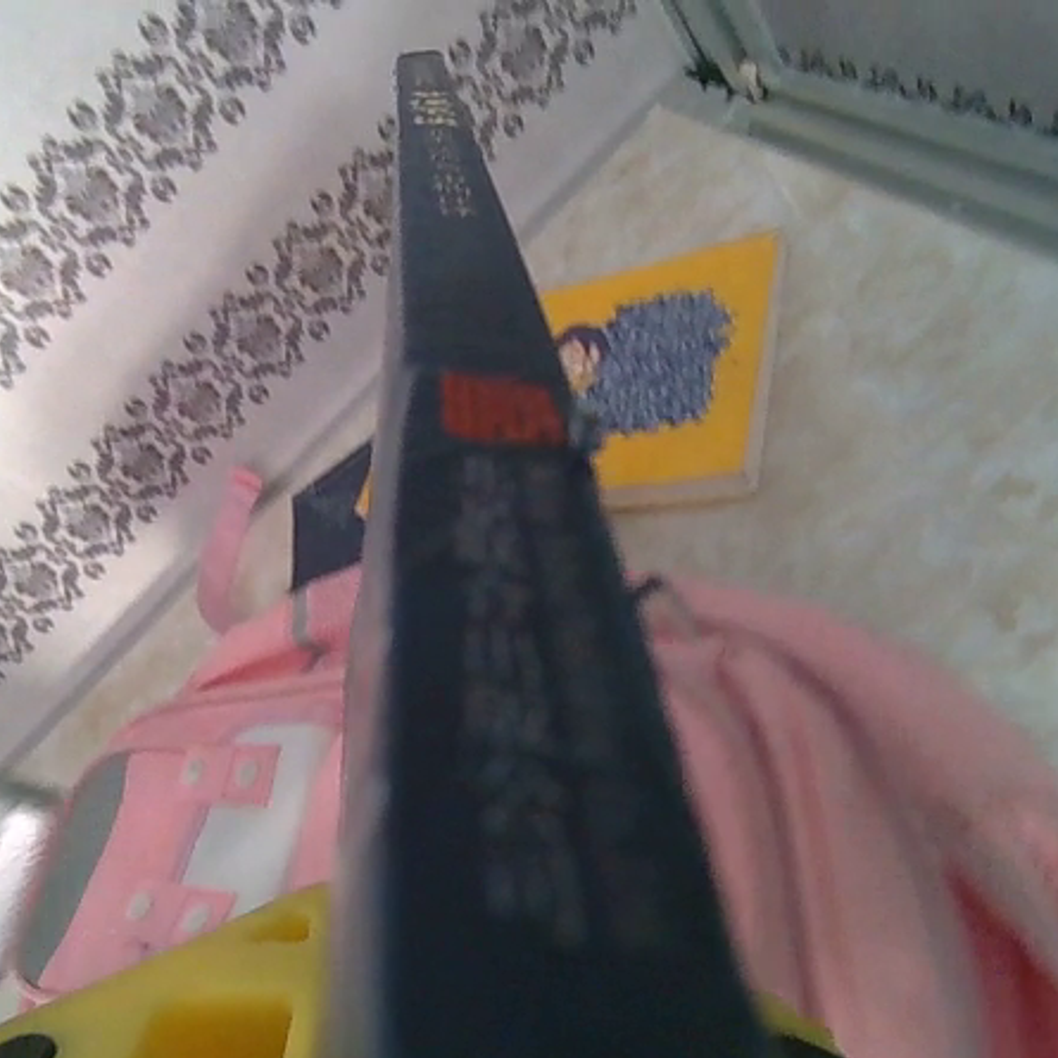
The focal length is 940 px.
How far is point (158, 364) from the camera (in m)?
0.606
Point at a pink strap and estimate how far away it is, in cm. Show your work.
Pixel: (224, 545)
Opposite edges: (209, 627), (243, 468)
Size in the image = sqrt((243 - 209)^2 + (627 - 468)^2) = 163 px
Real size: about 11.8 cm
Depth = focal length * real size / size in the image = 940 * 11.8 / 163 = 68.0 cm
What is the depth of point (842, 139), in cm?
47.0
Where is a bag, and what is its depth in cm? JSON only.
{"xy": [926, 902], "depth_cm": 23.2}
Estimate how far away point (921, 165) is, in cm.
43.1
